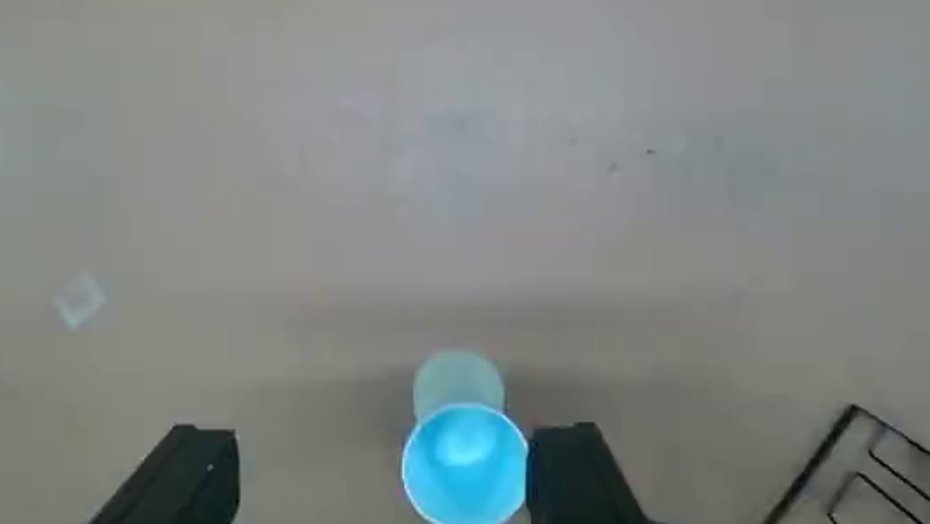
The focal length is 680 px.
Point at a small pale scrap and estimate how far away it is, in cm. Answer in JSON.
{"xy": [79, 299], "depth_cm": 57.0}
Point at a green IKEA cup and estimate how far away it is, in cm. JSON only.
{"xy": [459, 378], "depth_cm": 50.1}
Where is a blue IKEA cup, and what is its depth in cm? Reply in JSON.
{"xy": [465, 465], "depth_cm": 49.0}
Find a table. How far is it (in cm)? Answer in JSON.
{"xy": [426, 60], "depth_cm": 54.7}
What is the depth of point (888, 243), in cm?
53.8
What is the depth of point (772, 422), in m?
0.549
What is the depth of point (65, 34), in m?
0.559
